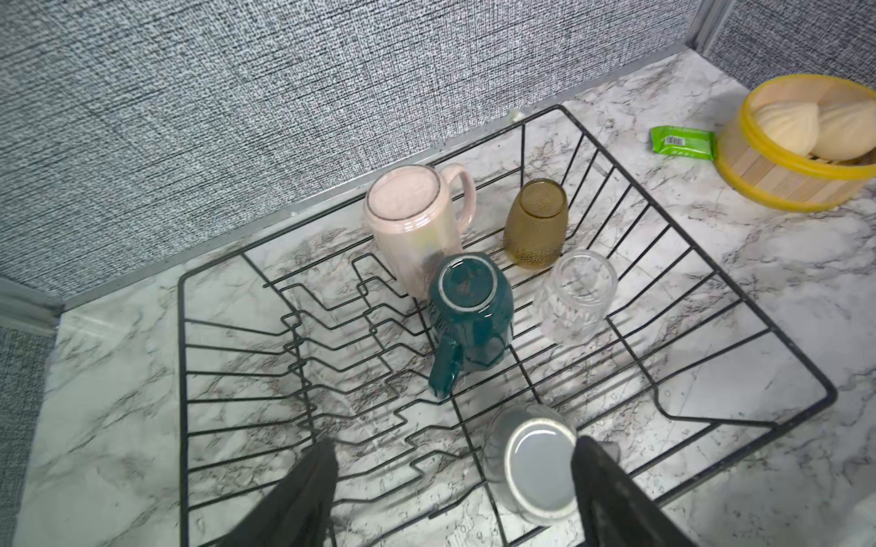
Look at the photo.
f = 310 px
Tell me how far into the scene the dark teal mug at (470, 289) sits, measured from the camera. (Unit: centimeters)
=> 23.4 cm
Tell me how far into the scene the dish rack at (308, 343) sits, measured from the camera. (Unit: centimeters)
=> 37.7 cm
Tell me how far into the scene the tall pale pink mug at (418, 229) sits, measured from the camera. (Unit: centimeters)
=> 26.9 cm
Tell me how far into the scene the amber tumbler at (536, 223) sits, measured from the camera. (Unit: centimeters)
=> 30.9 cm
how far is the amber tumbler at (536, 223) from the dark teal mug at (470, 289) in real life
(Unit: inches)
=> 4.7 in
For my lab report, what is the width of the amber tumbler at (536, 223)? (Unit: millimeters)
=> 61 mm
